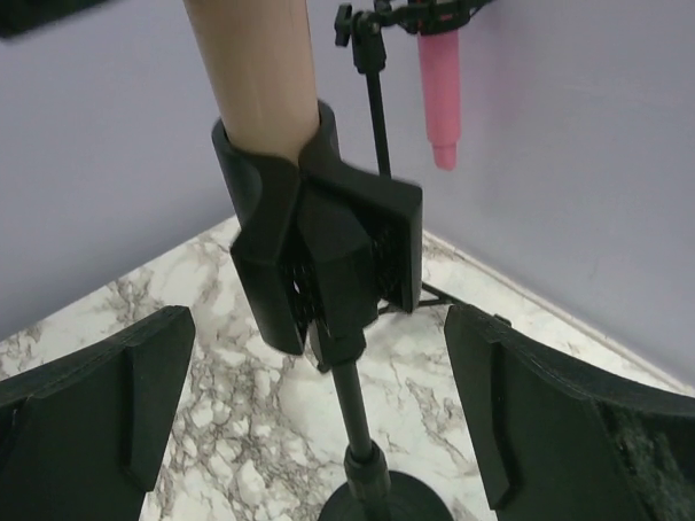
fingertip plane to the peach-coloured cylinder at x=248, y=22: 0.036 m.
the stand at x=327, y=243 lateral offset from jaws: 0.004 m to the right.
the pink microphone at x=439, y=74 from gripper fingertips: 0.302 m.
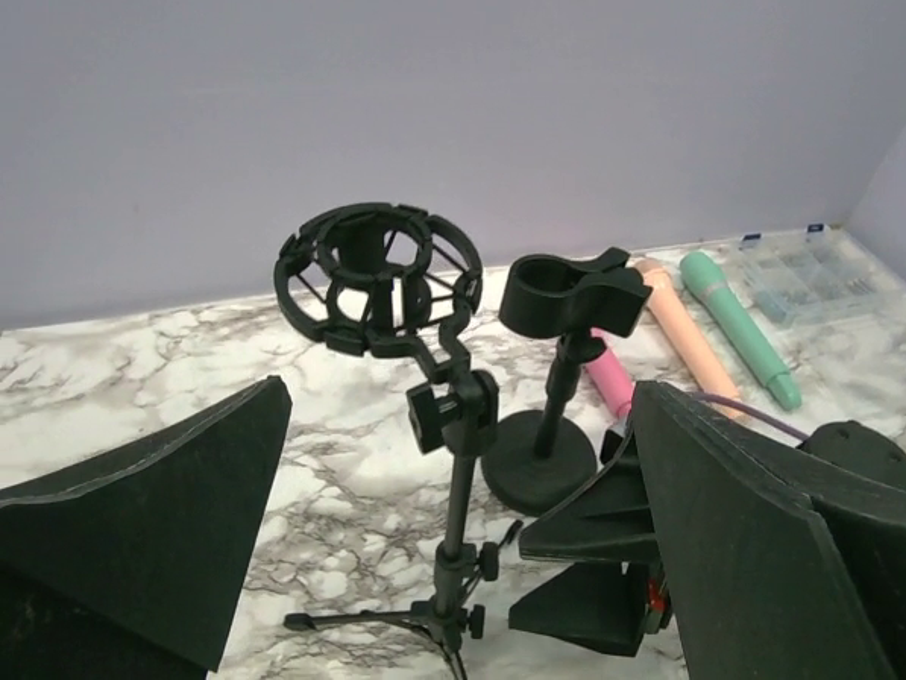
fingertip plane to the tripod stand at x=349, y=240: 0.133 m.
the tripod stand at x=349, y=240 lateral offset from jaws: 0.061 m to the left.
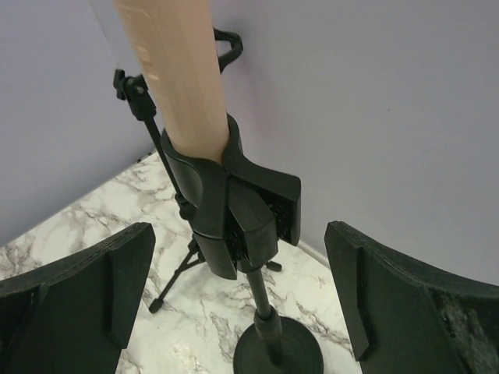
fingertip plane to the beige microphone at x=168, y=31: 0.030 m.
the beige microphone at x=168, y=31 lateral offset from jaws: 0.023 m to the left.
